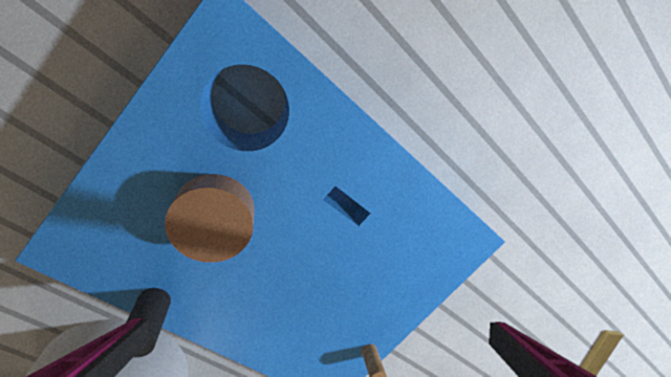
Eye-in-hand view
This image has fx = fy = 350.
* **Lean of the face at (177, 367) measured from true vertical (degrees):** 0
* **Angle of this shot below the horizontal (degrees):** 66
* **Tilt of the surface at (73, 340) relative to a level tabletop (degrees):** 90
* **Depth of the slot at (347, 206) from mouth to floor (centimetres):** 1.4
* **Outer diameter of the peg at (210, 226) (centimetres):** 3.4
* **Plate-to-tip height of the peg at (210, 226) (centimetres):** 1.6
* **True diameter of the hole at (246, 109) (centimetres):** 3.5
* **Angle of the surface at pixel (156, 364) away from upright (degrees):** 0
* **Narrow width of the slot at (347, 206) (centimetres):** 0.9
